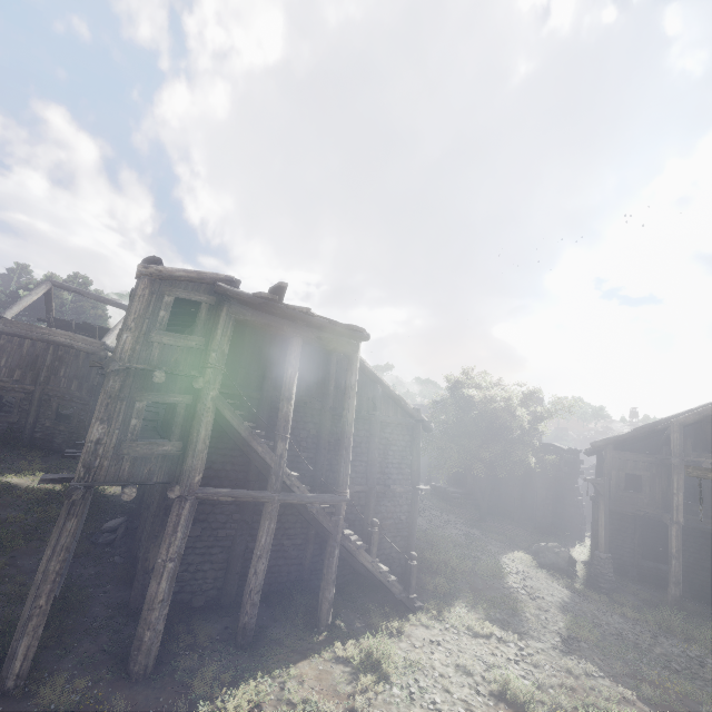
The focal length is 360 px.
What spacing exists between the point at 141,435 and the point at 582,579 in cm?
2150

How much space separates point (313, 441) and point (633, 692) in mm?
11539

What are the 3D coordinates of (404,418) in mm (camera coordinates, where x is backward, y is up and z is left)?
(-15984, -2822, -2173)

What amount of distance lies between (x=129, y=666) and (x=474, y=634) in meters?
9.88

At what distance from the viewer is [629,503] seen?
1898 cm

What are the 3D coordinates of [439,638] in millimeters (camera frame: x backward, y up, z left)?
(-11141, -8825, -2628)

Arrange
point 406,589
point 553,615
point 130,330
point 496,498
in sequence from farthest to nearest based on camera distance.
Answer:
point 496,498 → point 553,615 → point 406,589 → point 130,330

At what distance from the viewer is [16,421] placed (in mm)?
17766

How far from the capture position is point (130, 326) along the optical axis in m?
8.94

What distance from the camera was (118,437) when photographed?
857cm

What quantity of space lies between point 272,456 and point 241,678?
5.04 m

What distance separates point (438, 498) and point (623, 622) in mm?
18816

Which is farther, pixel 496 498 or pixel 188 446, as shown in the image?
pixel 496 498

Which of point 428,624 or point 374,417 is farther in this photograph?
point 374,417

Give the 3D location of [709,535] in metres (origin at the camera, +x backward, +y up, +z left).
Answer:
(-18.67, -9.42, -18.53)

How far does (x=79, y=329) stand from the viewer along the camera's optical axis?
84.5 ft

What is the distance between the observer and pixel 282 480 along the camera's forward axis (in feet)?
34.2

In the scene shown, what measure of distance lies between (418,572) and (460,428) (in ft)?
42.2

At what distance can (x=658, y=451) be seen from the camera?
19.2 meters

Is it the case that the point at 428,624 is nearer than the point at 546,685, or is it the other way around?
the point at 546,685

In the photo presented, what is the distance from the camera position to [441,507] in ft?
90.0

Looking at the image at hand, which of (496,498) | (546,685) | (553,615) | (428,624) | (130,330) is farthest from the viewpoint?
(496,498)

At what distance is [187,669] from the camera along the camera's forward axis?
27.8ft
